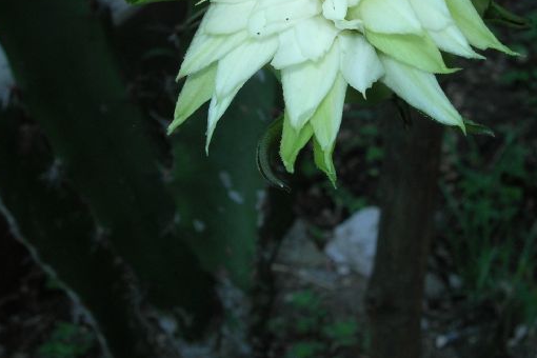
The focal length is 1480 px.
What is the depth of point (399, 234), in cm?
76.2
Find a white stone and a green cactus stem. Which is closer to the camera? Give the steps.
White stone: at (355, 242), depth ~ 106.4 cm
Green cactus stem: at (56, 41), depth ~ 78.2 cm
Compare the depths: 78.2 < 106.4
Closer to the camera: green cactus stem
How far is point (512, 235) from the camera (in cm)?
107.0
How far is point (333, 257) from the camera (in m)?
1.065
